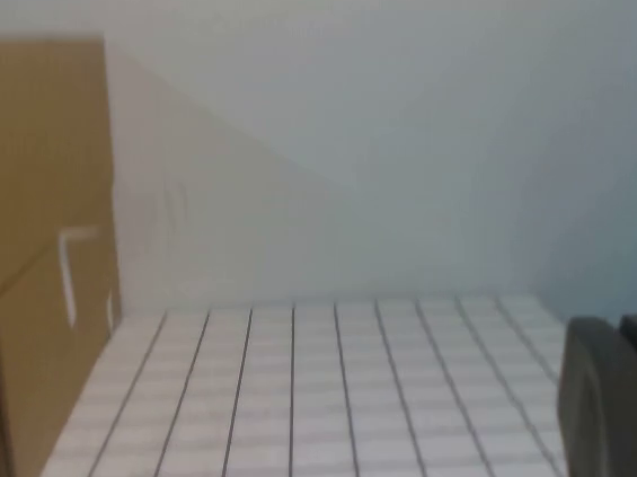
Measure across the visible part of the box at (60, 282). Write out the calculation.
Real size ≈ 32.6 cm
Edges: (60, 40), (60, 433)
Apparent size = 433 − 40 = 393 px
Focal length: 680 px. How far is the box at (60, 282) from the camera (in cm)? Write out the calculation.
Depth = focal length × real size ÷ apparent size = 680 × 32.6 ÷ 393 = 56.4 cm
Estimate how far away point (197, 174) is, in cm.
77.3
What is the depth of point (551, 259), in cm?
84.2
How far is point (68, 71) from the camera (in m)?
0.599
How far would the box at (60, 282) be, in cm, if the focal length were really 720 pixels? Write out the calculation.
Depth = focal length × real size ÷ apparent size = 720 × 32.6 ÷ 393 = 59.7 cm
